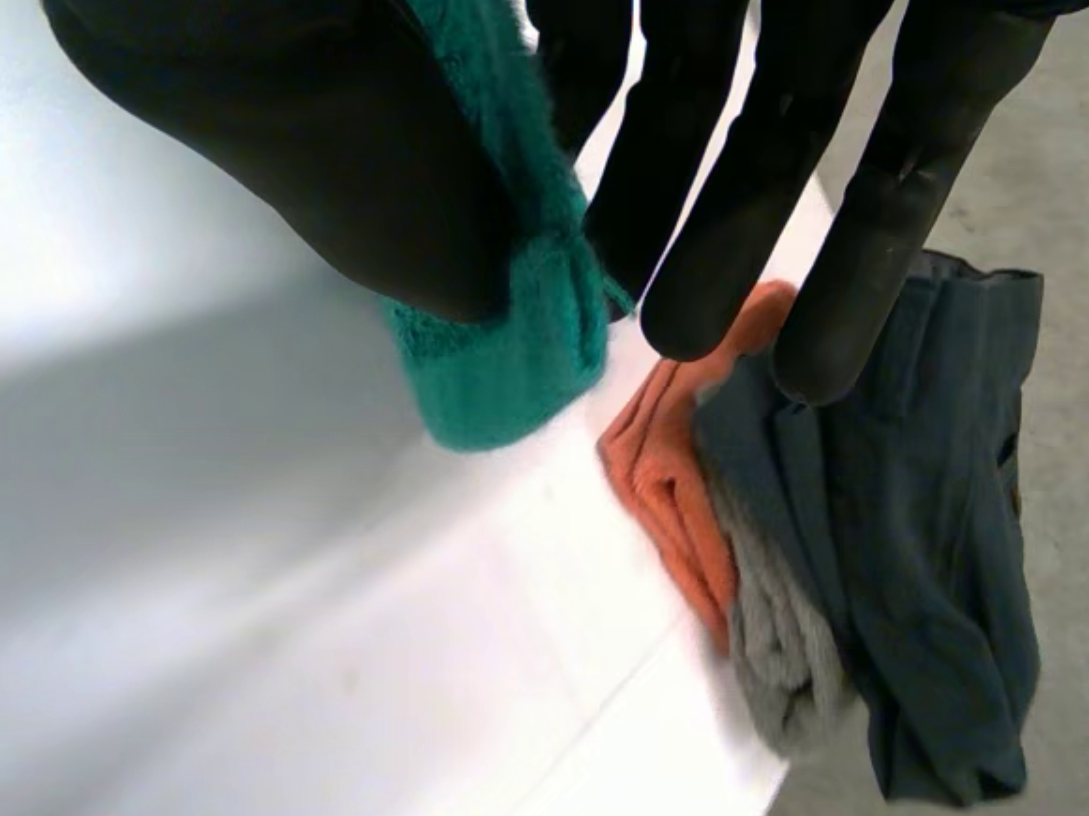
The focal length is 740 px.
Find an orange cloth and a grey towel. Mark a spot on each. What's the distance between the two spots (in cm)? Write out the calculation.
Orange cloth: pixel (647, 453), depth ≈ 37.2 cm
Grey towel: pixel (793, 681), depth ≈ 35.3 cm
Difference across the image ≈ 12.8 cm
Depth difference = 37.2 - 35.3 = 1.9 cm
Total distance = √(difference across the image² + depth difference²) = √(12.8² + 1.9²) = 12.9 cm
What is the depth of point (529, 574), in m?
0.34
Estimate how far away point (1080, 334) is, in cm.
65.0
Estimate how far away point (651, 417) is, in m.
0.40
